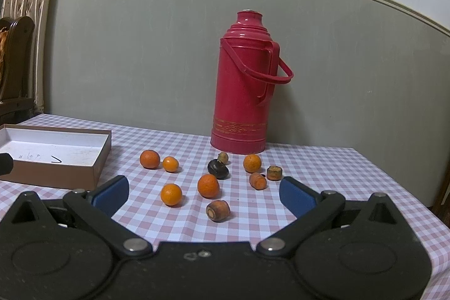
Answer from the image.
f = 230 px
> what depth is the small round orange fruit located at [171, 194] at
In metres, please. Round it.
I'd say 0.33 metres.
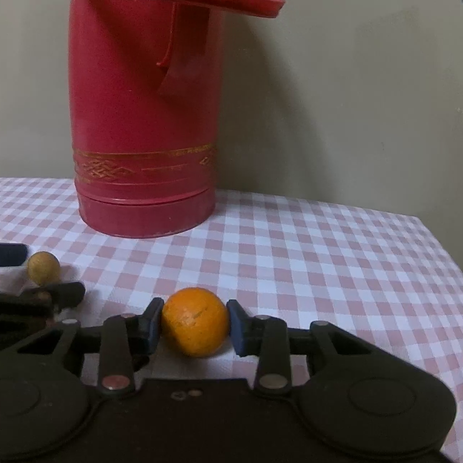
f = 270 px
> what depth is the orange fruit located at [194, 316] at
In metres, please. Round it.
I'd say 0.12 metres.
